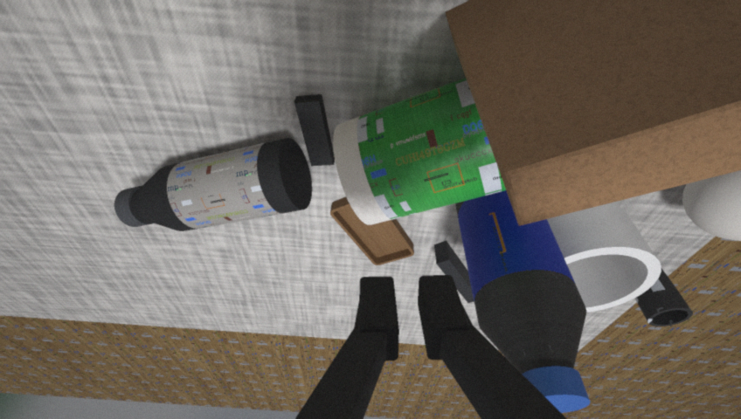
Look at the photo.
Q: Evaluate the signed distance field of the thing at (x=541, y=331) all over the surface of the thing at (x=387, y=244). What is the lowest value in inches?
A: 2.0
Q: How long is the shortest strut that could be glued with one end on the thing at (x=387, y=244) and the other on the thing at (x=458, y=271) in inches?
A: 0.7
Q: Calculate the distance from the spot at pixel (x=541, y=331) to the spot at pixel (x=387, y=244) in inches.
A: 6.3
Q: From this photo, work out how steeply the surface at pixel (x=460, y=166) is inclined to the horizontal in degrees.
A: 16
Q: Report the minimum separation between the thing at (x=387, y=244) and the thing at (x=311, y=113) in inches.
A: 1.4
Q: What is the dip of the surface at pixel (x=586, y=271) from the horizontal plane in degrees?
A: 90
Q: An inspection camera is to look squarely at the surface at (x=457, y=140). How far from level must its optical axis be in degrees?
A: 51
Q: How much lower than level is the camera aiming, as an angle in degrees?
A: 45
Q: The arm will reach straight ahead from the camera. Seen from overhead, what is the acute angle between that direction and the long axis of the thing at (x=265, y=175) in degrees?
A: 72
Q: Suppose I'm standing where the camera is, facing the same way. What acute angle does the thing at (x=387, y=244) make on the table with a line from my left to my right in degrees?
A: 62
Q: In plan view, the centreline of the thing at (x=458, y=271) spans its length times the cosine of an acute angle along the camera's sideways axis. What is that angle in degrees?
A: 58
